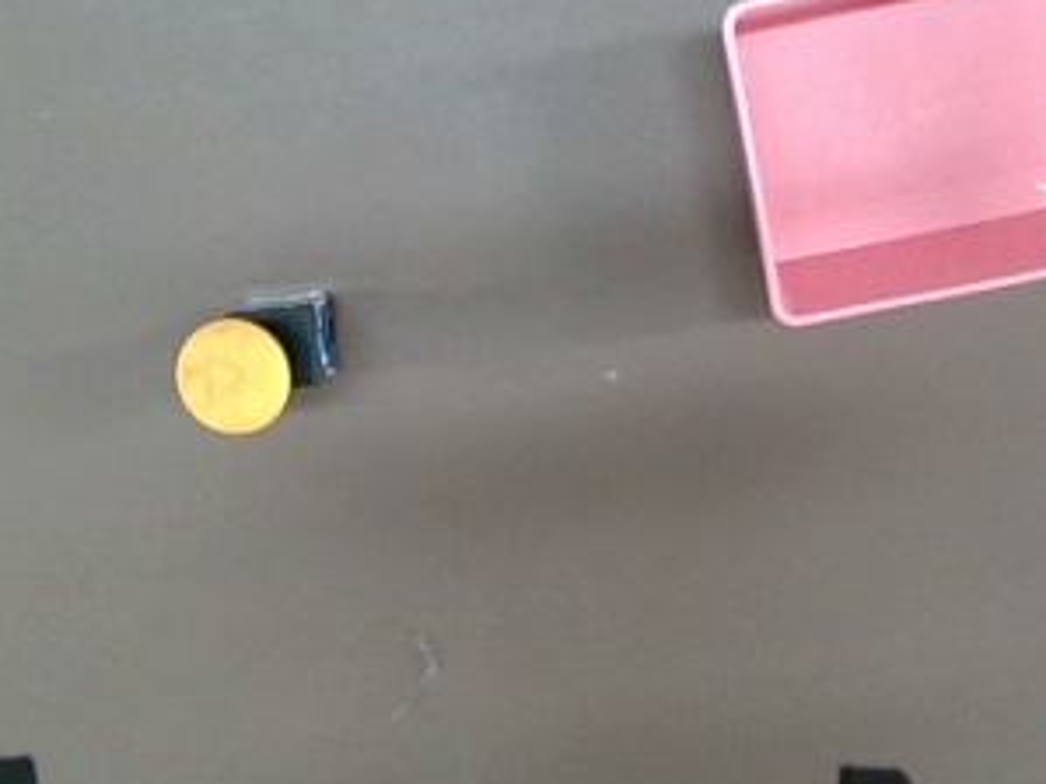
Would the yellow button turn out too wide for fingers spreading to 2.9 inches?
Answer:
no
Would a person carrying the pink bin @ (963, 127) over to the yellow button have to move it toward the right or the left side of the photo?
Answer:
left
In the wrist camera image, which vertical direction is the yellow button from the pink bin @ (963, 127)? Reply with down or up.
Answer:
down
